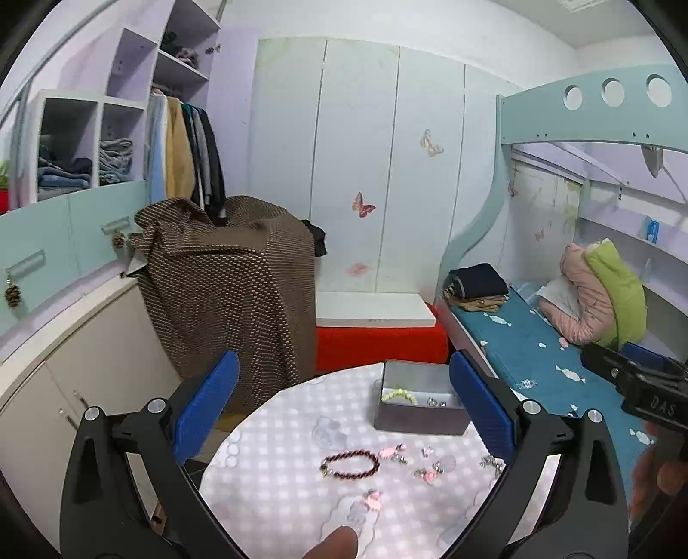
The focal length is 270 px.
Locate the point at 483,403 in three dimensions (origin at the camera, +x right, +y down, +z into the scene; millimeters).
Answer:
(49, 44, 76)

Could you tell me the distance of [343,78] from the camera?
108.1cm

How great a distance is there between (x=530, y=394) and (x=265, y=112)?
1.70 metres

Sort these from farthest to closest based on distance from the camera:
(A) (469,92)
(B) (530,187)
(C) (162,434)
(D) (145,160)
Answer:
(B) (530,187), (A) (469,92), (D) (145,160), (C) (162,434)

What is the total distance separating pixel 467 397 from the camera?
89 millimetres

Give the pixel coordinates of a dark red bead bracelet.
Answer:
(350, 465)

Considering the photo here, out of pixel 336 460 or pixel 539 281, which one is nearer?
pixel 336 460

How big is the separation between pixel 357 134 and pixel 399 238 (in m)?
0.60

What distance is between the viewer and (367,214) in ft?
4.47

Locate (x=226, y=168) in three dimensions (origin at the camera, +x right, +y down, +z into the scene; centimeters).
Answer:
(-59.3, -54.7, 116.0)

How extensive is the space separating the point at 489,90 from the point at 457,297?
1247mm

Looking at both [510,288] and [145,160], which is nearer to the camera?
[145,160]

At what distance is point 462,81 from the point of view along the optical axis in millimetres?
1074

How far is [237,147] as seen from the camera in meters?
1.14

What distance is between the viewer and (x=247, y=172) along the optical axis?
1.22 m

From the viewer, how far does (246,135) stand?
1.13 metres

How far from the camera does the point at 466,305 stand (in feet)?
4.11

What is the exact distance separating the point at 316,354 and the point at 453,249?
94.5 cm
